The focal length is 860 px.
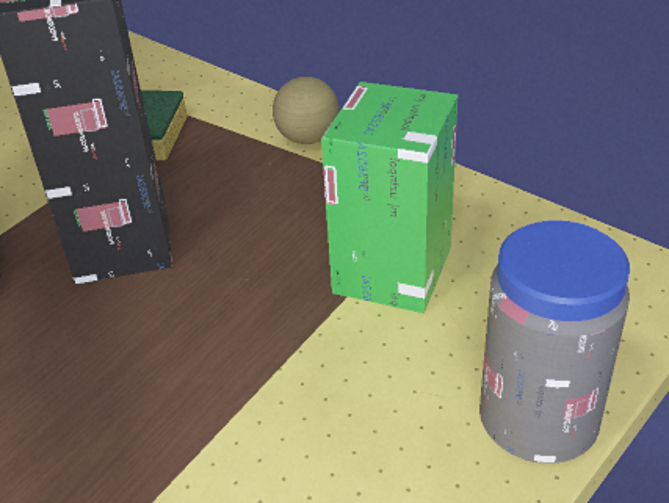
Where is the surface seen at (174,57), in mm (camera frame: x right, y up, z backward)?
(-165, 200, -872)

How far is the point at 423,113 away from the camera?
52.4 centimetres

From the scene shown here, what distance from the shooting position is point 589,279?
1.346 ft

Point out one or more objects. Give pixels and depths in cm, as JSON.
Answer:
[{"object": "ball", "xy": [304, 110], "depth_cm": 69.6}, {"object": "jar", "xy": [552, 339], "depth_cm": 41.4}, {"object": "box", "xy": [83, 113], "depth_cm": 52.8}]

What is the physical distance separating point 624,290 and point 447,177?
0.171 metres

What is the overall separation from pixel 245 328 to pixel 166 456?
0.108 metres

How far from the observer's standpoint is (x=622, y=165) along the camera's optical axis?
6.014ft

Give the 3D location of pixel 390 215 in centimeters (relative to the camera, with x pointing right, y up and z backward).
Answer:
(3.5, 2.2, -52.9)

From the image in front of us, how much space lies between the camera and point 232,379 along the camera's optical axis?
1.765 ft

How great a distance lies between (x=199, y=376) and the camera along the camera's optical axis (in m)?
0.541

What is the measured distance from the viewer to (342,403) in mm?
521

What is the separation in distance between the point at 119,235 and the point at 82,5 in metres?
0.170

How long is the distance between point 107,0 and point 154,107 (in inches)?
10.22

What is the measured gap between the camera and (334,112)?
710 millimetres

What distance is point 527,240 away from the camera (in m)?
0.434
